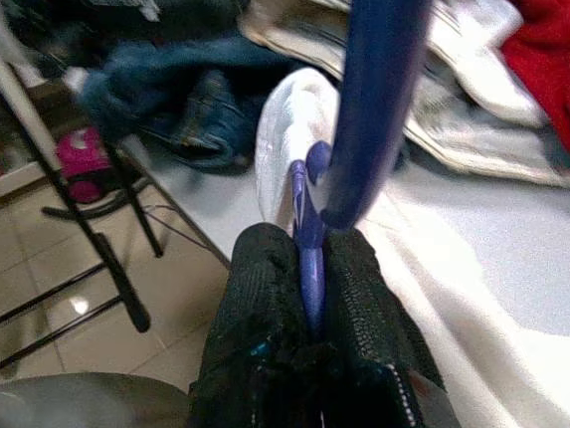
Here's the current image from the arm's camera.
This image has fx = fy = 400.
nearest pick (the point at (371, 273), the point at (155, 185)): the point at (371, 273)
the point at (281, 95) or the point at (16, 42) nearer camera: the point at (281, 95)
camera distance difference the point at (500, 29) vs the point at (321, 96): 10.7 cm
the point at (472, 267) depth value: 24.5 cm
